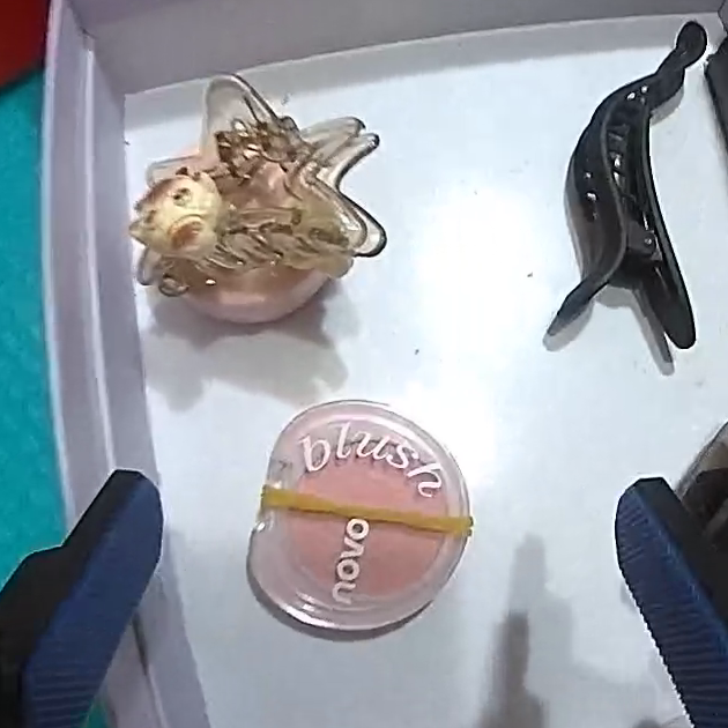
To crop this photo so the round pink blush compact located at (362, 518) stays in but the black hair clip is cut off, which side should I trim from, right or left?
right
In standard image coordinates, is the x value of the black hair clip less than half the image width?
no
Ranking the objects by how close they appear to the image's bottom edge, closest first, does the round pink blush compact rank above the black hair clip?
yes
